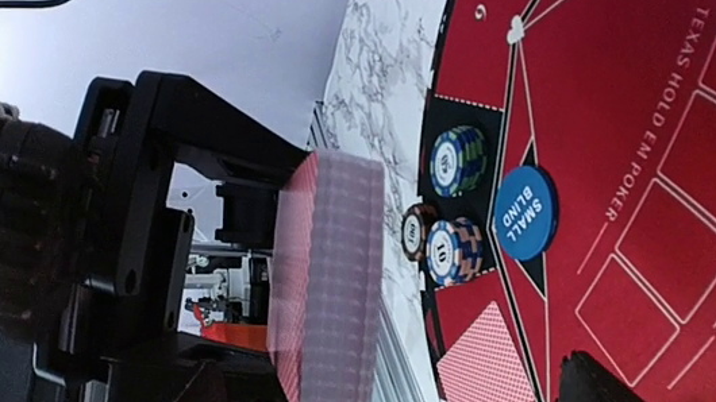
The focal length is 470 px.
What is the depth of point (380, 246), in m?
0.104
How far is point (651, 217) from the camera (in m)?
0.159
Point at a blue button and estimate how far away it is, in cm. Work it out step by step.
Pixel: (527, 201)
Edges: (523, 261), (530, 167)
Size in the image = sqrt((530 - 523)**2 + (261 - 167)**2) = 94 px
Actual size ~ 4.8 cm
Depth = focal length * actual size / size in the image = 470 * 4.8 / 94 = 24.0 cm
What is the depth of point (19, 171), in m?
0.051
